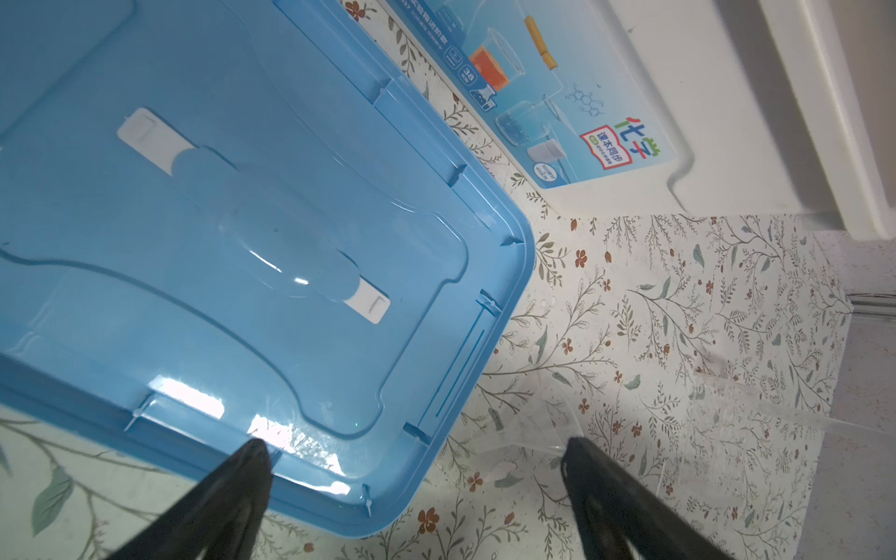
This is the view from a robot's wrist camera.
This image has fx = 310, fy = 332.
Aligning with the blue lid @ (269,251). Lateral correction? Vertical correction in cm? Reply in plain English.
8.7 cm to the left and 1.7 cm up, then it's aligned.
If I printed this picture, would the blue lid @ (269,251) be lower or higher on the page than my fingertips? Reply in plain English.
The blue lid @ (269,251) is higher in the picture.
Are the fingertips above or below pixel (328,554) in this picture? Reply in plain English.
The fingertips appear above pixel (328,554) in the picture.
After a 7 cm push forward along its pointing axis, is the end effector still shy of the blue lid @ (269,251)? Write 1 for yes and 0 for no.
1
